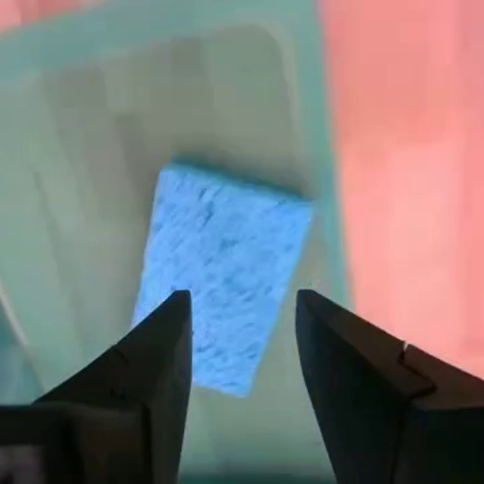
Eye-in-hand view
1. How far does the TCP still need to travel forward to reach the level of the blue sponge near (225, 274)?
Still 7.4 centimeters.
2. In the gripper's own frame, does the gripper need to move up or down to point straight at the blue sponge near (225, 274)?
You'd move down.
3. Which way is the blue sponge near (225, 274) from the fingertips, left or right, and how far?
Approximately 0.5 centimeters to the left.
